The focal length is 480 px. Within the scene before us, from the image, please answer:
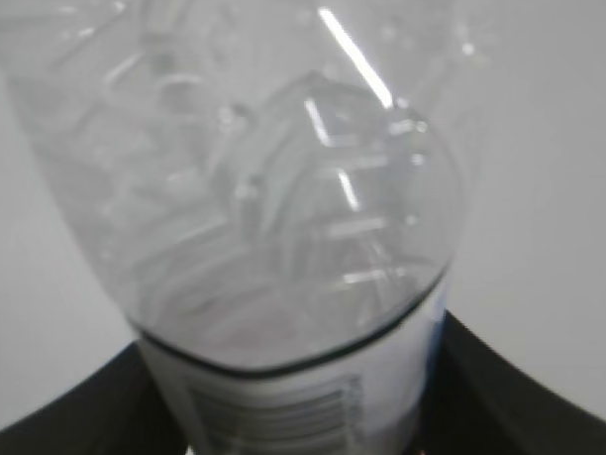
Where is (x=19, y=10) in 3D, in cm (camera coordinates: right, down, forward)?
(-17.4, -13.3, 29.6)

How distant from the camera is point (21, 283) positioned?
0.843 ft

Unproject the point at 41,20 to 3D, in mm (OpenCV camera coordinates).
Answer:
(-160, -127, 297)

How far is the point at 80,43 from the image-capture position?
294 mm

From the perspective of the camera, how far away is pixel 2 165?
10.63 inches

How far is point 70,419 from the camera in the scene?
0.223ft

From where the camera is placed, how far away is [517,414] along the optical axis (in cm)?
6.5

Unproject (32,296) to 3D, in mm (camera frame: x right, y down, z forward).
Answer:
(-140, 36, 255)

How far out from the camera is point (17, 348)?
0.243m

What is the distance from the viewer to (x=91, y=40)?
294mm

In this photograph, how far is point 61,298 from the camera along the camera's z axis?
257 mm

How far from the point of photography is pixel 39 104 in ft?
0.937
